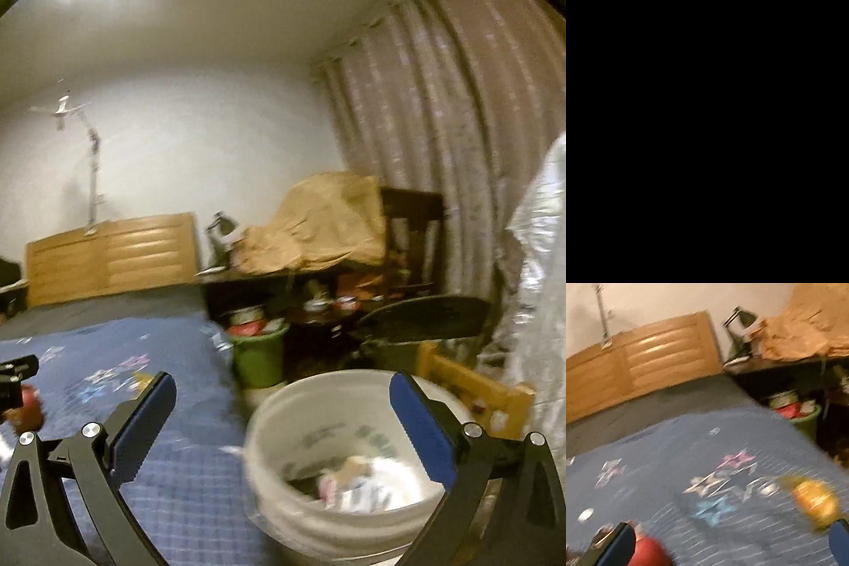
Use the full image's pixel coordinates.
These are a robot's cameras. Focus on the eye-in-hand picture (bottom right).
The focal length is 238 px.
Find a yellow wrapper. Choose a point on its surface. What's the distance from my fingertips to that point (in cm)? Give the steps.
Where the fingertips would meet: at (733, 521), depth ≈ 13.1 cm
Yellow wrapper: at (817, 499), depth ≈ 29.2 cm
Ahead = object depth - fingertip depth = 29.2 - 13.1 = 16.1 cm
Right of the fingertips ≈ 10.8 cm
Down from the fingertips ≈ 1.7 cm
Distance = sqrt(ahead^2 + right^2 + down^2) = sqrt(16.1^2 + 10.8^2 + 1.7^2) = 19.5 cm
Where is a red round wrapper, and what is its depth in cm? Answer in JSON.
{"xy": [649, 565], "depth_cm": 25.2}
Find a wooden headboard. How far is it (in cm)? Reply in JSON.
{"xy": [631, 366], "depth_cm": 161.0}
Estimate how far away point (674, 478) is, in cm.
50.5
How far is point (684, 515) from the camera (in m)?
0.379
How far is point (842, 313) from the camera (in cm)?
116.1
